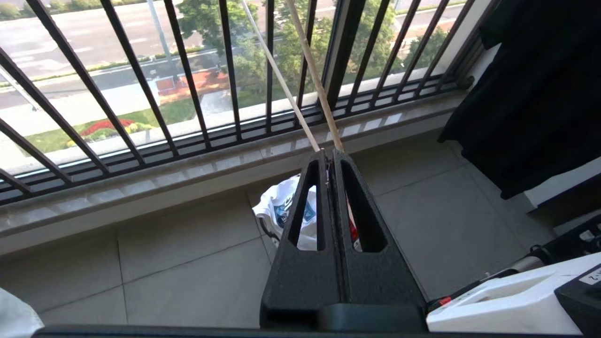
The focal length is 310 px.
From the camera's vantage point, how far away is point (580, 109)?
742 millimetres

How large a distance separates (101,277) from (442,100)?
1765 mm

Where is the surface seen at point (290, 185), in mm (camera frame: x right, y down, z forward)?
(-35, 48, 1123)

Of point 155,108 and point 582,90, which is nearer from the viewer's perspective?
point 582,90

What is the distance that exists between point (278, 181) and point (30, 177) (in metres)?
0.953

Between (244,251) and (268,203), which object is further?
(244,251)

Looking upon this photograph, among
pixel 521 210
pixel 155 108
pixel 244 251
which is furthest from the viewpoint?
pixel 521 210

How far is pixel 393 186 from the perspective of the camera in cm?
158.6

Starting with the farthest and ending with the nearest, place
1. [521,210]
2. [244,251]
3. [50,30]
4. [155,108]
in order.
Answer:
[521,210]
[244,251]
[155,108]
[50,30]

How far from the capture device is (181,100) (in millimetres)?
1007

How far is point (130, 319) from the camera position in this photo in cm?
118.5

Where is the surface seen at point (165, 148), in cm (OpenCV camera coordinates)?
(-52.3, -9.4, 118.4)

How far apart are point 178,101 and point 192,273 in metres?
0.727

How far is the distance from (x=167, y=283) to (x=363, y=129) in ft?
3.549

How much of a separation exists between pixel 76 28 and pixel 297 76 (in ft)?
2.171

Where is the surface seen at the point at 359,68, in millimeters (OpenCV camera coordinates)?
(231, -406, 1195)

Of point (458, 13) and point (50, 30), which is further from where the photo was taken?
point (458, 13)

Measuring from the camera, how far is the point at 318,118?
134.5 cm

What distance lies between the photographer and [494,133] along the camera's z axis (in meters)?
0.945

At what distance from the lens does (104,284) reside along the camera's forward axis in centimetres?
123.8

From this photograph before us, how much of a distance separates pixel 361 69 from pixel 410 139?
68.9cm

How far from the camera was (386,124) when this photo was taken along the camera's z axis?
1.443m

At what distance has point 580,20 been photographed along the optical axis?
0.666m
